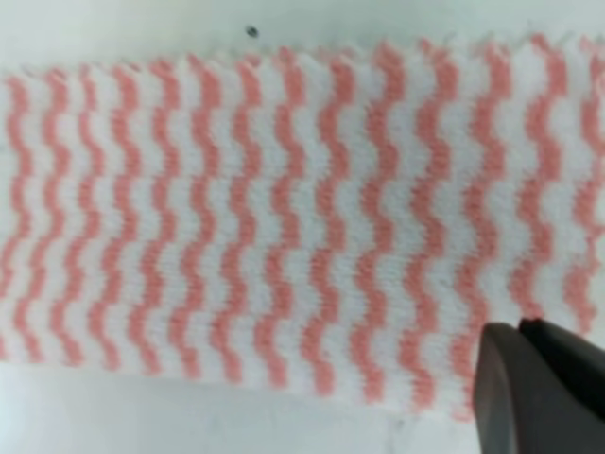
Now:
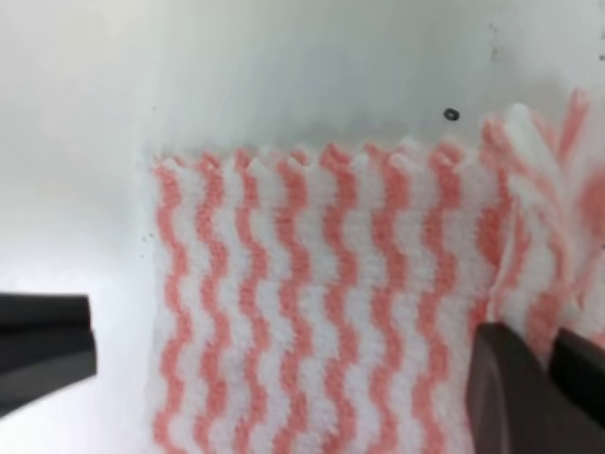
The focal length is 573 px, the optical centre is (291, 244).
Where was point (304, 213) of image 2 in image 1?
[137, 115]
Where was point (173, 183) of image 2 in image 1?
[22, 93]
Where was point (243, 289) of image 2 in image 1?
[81, 186]
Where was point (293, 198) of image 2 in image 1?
[128, 101]
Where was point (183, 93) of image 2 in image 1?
[39, 17]
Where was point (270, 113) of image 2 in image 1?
[114, 33]
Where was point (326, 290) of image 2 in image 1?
[154, 182]
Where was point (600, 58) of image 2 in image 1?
out of view
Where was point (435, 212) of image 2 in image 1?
[244, 110]
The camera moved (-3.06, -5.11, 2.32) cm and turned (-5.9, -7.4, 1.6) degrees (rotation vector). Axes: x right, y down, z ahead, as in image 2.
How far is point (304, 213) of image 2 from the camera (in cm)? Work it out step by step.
Match in image 1: (137, 115)
Lens distortion: small
Corrected for the turn = (137, 115) rotated by (5.9, 7.4, -1.6) degrees = (207, 59)
Shift in y = 59 − 213 = -154 px
Pixels from centre = 59 − 244 = -185 px
Depth = (focal length × move down − pixels from centre × move ahead) ÷ shift = (573 × (-5.11) − (-185) × 2.32) ÷ (-154) = (-2928.03 − (-429.2)) ÷ (-154) = -2498.83 ÷ (-154) = 16.2 cm
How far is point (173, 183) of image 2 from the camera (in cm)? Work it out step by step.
Match in image 1: (22, 93)
Lens distortion: small
Corrected for the turn = (22, 93) rotated by (5.9, 7.4, -1.6) degrees = (96, 44)
Shift in y = 44 − 183 = -139 px
Pixels from centre = 44 − 244 = -200 px
Depth = (focal length × move down − pixels from centre × move ahead) ÷ shift = (573 × (-5.11) − (-200) × 2.32) ÷ (-139) = (-2928.03 − (-464)) ÷ (-139) = -2464.03 ÷ (-139) = 17.7 cm
